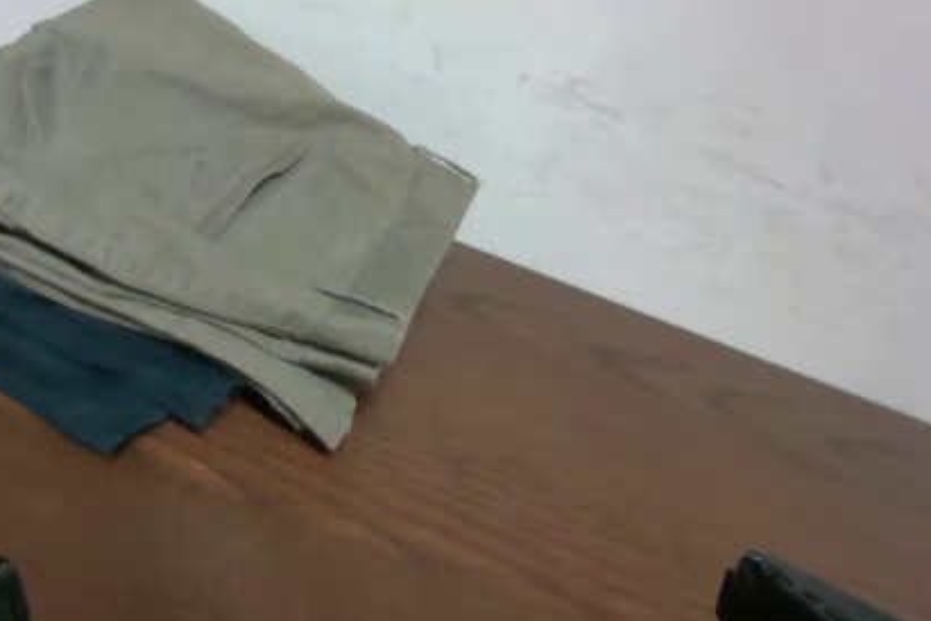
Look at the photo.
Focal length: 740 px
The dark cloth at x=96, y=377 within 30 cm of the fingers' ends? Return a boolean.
True
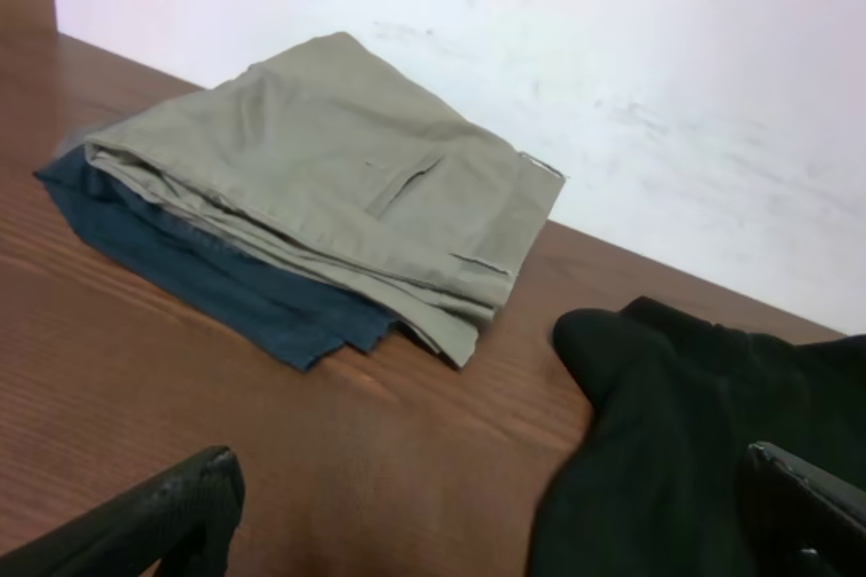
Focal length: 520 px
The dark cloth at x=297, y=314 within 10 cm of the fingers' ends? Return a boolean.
False
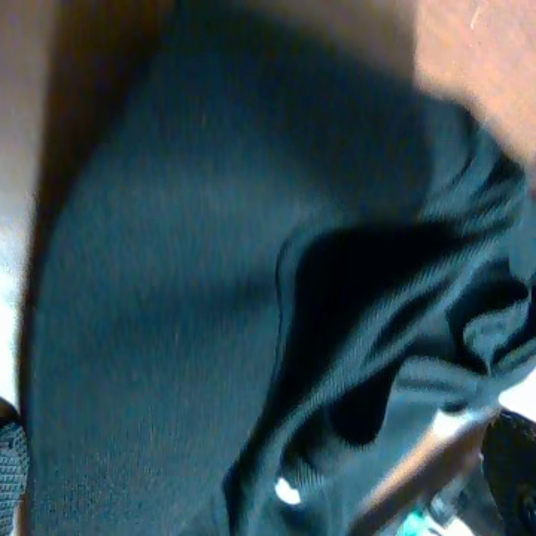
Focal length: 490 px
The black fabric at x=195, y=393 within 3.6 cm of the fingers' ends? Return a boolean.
True
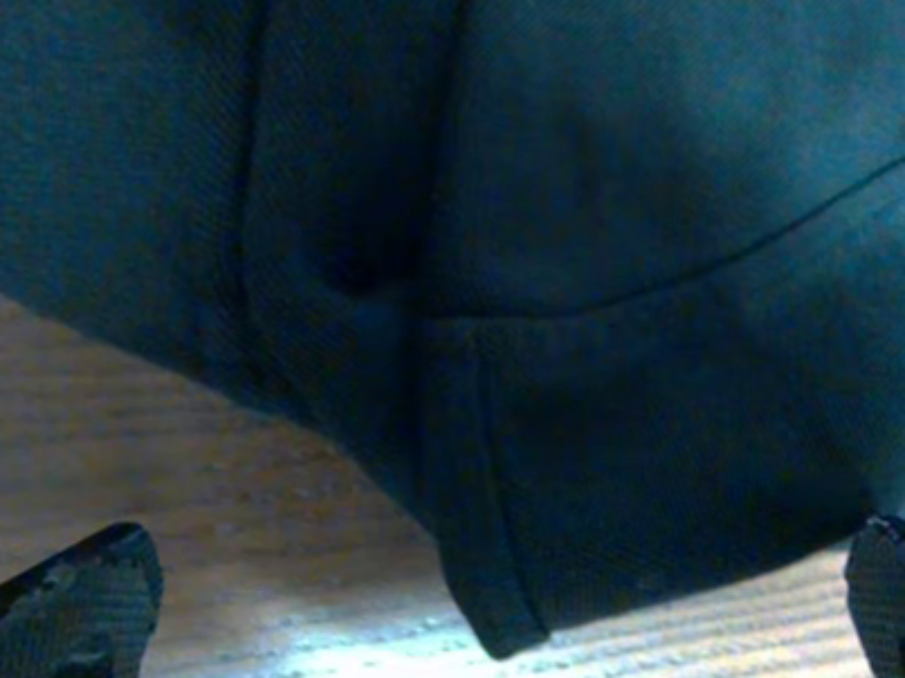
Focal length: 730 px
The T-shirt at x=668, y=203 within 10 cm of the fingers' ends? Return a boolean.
True
